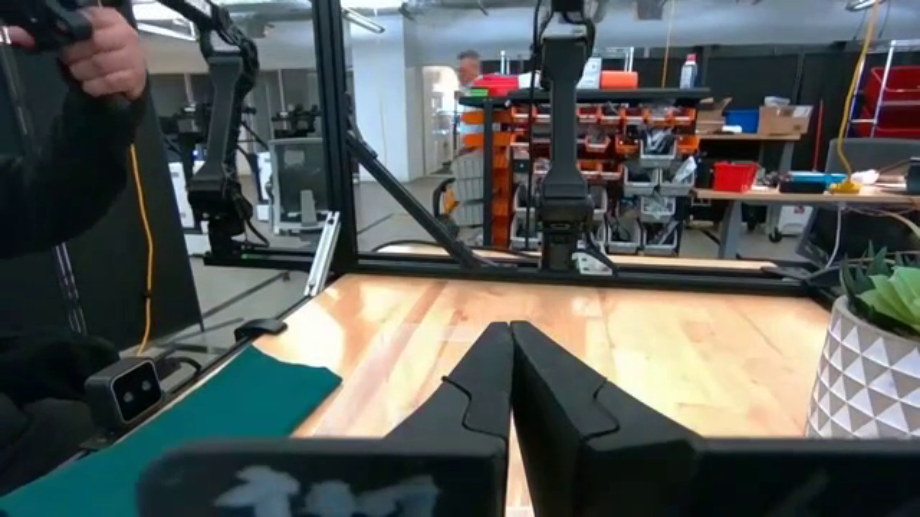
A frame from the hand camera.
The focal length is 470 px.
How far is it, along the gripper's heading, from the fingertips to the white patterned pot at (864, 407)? 14.7 centimeters.
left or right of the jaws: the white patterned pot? Right.
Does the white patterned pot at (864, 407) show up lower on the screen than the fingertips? Yes.
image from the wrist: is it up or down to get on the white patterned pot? Down.
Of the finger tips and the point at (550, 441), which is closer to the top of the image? The finger tips.
